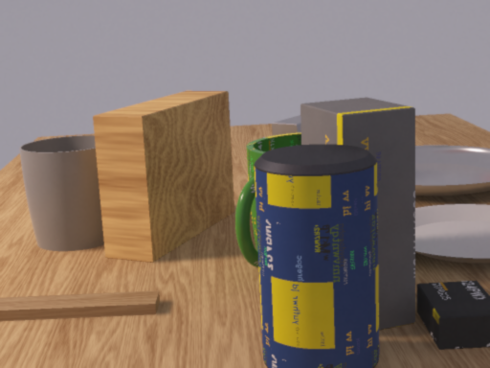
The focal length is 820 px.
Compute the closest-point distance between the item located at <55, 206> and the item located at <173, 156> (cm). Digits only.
1.5

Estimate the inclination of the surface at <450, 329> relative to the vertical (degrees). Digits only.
0

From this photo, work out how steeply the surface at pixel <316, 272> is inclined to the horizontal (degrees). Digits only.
90

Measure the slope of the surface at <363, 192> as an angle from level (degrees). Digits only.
90

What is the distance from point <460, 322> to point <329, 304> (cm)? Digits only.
9.5

